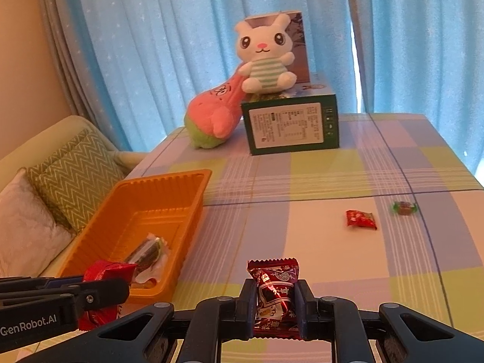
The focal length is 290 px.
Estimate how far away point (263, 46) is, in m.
0.52
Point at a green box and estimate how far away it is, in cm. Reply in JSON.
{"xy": [295, 119], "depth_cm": 58.7}
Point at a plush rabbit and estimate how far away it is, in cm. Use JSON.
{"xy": [264, 49], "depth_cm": 52.5}
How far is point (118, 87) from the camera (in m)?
1.17
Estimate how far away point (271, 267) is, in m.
0.15
